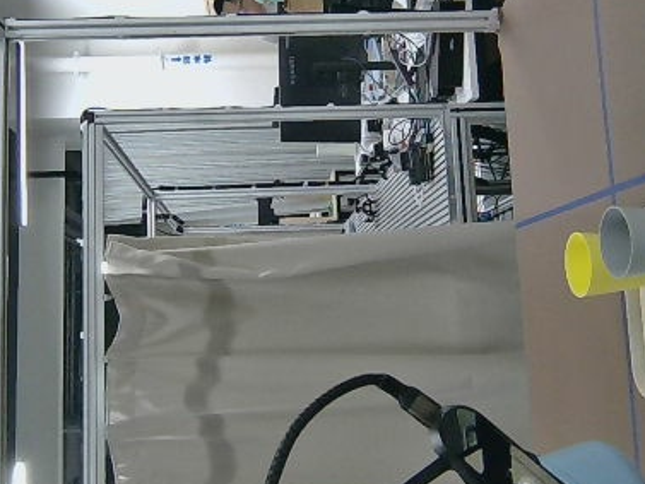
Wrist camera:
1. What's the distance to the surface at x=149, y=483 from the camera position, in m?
1.935 metres
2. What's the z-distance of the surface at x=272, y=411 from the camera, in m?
1.950 metres
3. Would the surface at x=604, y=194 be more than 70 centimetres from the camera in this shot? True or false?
true
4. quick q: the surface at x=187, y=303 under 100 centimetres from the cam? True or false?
false
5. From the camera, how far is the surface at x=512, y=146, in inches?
56.3 inches
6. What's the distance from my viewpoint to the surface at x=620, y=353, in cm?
103.6 centimetres
